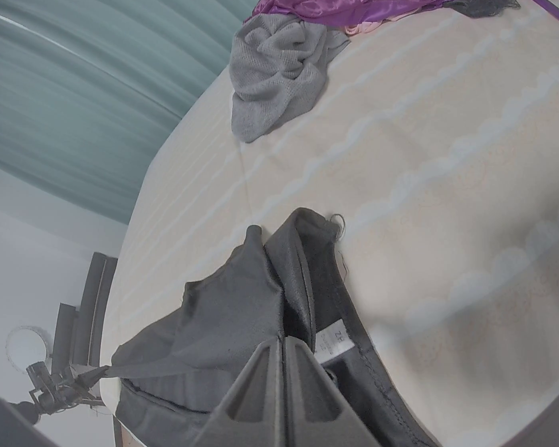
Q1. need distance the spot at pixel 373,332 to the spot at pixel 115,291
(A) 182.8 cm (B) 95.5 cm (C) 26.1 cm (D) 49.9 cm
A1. B

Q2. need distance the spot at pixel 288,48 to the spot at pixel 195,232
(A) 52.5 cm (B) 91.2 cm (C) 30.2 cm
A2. C

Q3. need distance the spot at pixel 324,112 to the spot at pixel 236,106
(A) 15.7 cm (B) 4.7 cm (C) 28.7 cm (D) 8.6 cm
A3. A

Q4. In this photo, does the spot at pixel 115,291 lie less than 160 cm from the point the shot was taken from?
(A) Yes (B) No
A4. A

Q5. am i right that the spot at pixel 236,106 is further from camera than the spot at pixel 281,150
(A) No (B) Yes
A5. B

